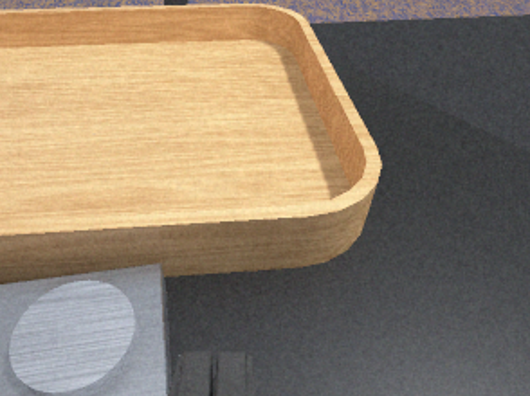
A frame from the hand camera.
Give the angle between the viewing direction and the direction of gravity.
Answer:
approx. 46°
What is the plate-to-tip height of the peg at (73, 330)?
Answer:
approx. 0.6 cm
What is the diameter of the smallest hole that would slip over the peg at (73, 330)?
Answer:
approx. 3.5 cm
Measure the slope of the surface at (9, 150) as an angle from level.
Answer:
approx. 0°
